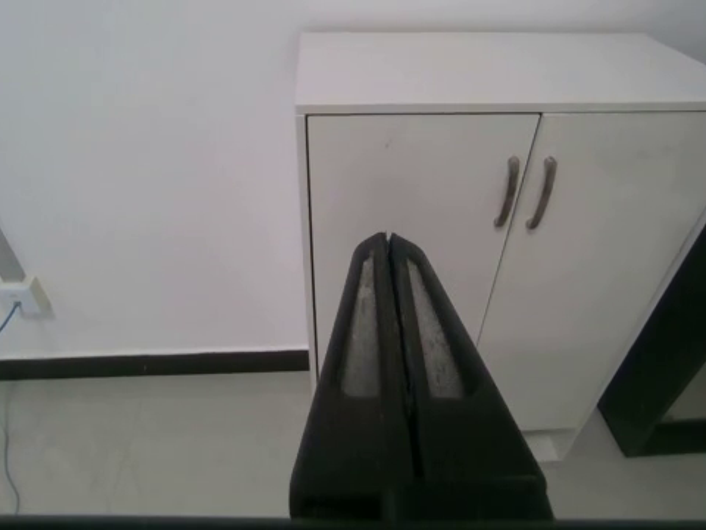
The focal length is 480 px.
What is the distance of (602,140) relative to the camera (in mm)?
600

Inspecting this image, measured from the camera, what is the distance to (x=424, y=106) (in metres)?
0.550

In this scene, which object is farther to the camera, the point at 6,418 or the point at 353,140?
the point at 6,418

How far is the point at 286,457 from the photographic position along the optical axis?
1142mm

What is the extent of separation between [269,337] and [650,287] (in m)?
0.855

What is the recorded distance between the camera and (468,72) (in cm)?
63.4

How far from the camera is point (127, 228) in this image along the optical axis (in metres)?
1.001

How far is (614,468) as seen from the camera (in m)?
1.147

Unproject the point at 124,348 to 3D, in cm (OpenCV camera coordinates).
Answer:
(-58.8, 21.4, 123.4)

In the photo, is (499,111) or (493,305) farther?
(493,305)

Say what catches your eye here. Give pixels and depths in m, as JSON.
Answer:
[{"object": "cabinet", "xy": [525, 89], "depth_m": 0.595}]

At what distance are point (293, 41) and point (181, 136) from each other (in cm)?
26.6

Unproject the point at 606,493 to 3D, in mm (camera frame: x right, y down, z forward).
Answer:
(584, 527, 1107)

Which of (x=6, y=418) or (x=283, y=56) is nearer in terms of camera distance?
(x=283, y=56)

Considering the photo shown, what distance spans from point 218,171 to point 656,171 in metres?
0.724

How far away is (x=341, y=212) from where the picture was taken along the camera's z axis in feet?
2.066

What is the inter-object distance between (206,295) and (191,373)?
27.8 cm

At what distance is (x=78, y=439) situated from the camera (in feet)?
3.801
